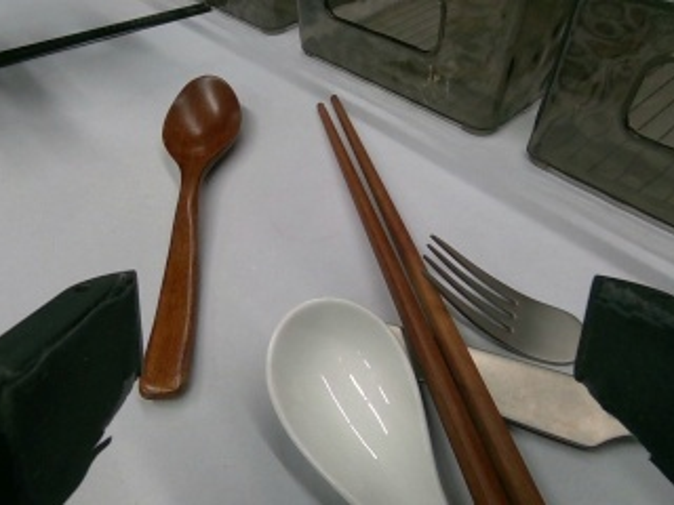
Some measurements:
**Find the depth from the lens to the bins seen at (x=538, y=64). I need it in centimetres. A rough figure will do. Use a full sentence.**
The bins seen at (x=538, y=64) appears at a camera distance of 22 centimetres.

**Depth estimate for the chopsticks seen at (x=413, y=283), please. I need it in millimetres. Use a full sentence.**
Looking through the camera, the chopsticks seen at (x=413, y=283) is about 166 millimetres away.

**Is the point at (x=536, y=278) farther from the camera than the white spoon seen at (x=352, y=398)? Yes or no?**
Yes

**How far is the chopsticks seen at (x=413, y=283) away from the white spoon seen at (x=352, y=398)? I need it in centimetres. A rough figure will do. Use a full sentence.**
From the chopsticks seen at (x=413, y=283) to the white spoon seen at (x=352, y=398) it is 5 centimetres.

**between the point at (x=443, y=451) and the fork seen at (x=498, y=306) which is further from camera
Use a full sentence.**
In terms of distance to the camera, between the point at (x=443, y=451) and the fork seen at (x=498, y=306) the larger belongs to the fork seen at (x=498, y=306).

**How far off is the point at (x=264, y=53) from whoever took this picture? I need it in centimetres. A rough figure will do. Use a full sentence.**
Relative to the camera, the point at (x=264, y=53) sits at a depth of 31 centimetres.

